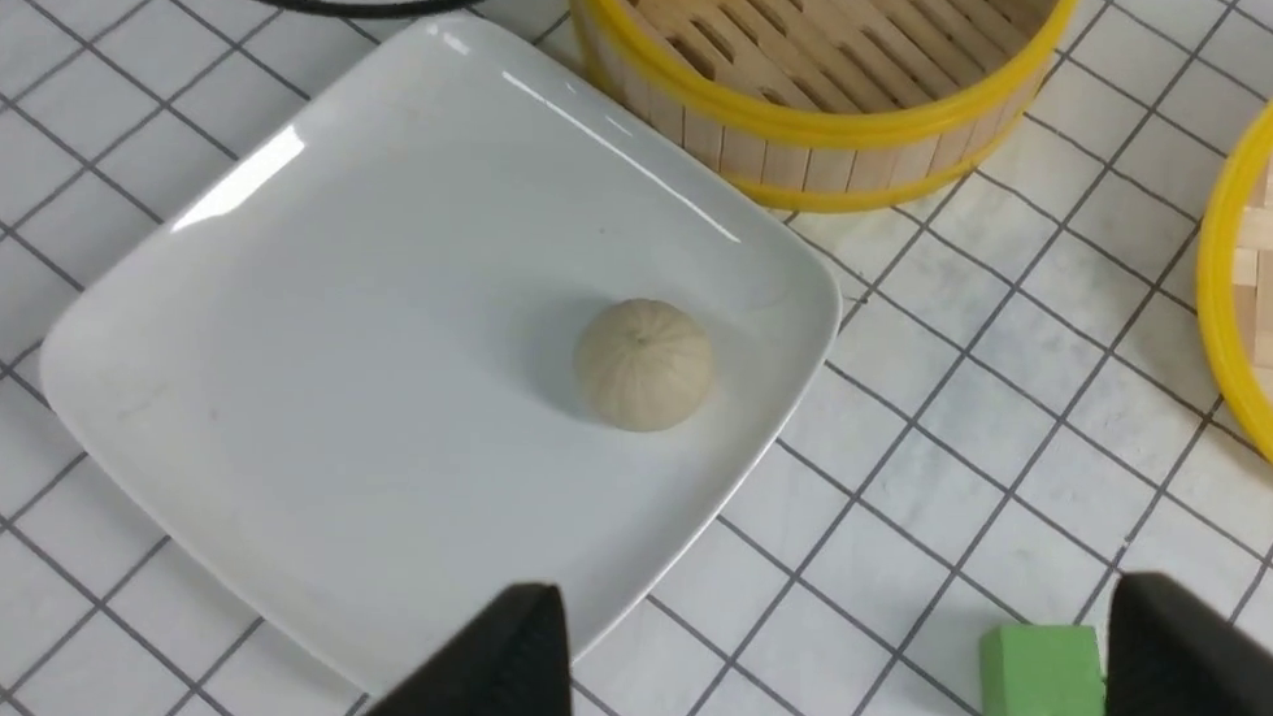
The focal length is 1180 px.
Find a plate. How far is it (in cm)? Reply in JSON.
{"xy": [308, 373], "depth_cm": 46.3}
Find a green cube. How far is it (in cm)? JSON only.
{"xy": [1041, 659], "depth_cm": 40.9}
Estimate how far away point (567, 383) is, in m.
0.47
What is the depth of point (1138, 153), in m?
0.54
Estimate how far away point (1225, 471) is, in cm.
48.1
